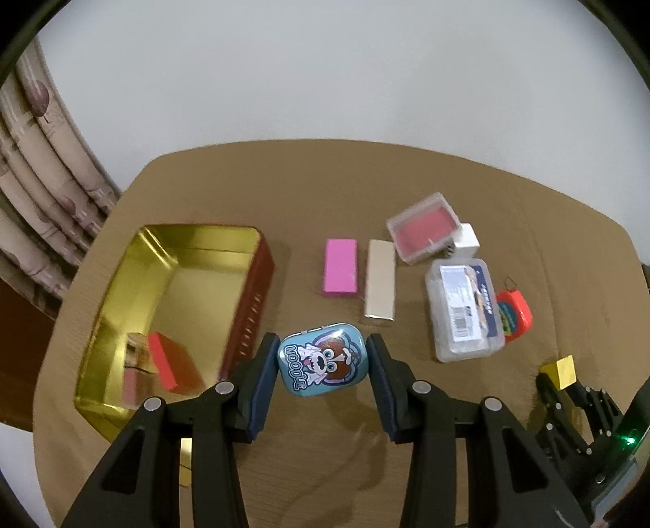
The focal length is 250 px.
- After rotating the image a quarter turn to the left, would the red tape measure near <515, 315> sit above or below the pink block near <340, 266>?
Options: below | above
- above
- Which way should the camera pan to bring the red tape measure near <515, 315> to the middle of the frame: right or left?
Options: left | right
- right
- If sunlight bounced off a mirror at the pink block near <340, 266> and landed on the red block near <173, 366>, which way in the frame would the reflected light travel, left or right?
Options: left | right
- left
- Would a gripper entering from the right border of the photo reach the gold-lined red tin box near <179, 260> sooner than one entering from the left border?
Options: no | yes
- no
